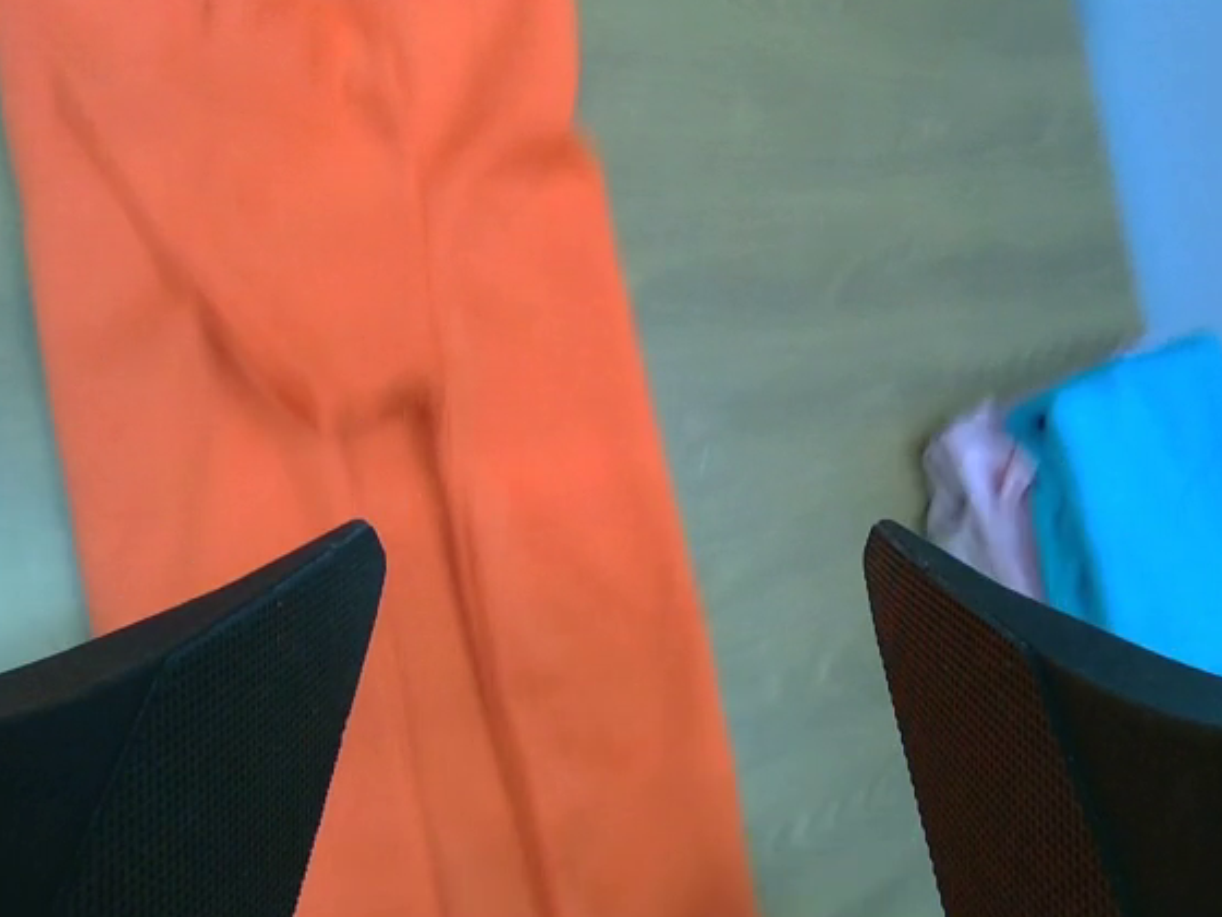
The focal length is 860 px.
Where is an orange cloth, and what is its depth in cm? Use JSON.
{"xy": [330, 293], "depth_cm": 34.2}
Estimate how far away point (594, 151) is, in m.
0.415
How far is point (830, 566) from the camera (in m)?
0.454
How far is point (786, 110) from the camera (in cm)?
48.4
